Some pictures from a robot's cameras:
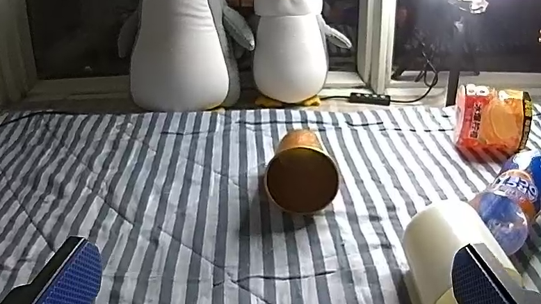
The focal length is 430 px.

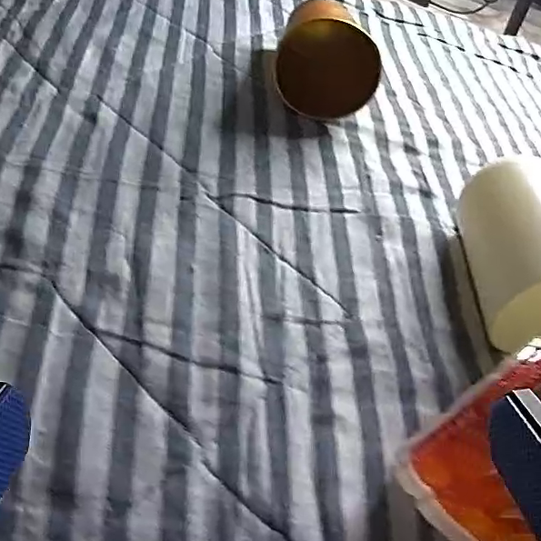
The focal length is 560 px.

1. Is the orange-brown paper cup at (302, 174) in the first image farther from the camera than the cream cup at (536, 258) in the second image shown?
Yep
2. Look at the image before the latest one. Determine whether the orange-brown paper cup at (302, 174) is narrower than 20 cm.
Yep
